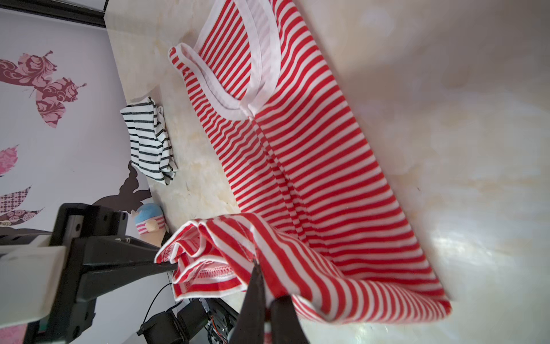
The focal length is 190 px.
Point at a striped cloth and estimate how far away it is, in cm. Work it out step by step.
Pixel: (142, 113)
Endpoints: (138, 102), (158, 181)
Apparent size = sqrt((158 - 138)^2 + (181 - 102)^2) = 81 px
True size ≈ 17.2 cm
Distance from the camera = focal length * true size / apparent size = 190 * 17.2 / 81 = 40.3 cm
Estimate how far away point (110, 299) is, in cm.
59.5
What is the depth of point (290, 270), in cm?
9.3
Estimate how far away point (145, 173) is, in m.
0.473
